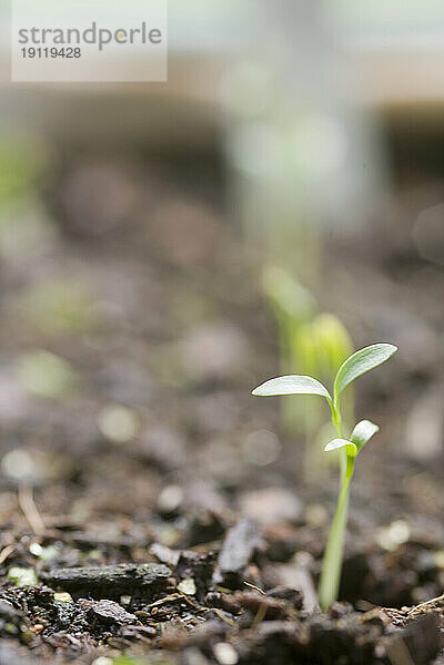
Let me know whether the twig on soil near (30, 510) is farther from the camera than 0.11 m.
yes
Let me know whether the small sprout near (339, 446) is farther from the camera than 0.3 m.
no
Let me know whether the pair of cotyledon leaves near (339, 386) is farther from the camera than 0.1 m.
yes
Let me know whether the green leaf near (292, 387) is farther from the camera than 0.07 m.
yes
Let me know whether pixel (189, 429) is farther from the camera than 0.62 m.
no
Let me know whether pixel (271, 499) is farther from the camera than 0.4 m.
no
